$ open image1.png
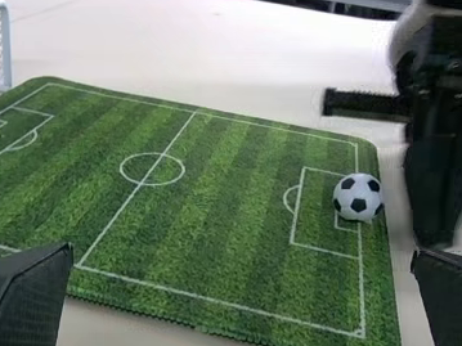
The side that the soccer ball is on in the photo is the right.
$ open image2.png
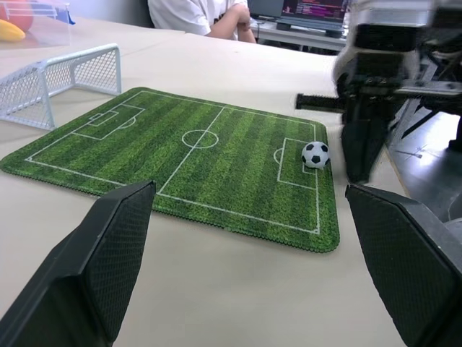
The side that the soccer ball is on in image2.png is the right.
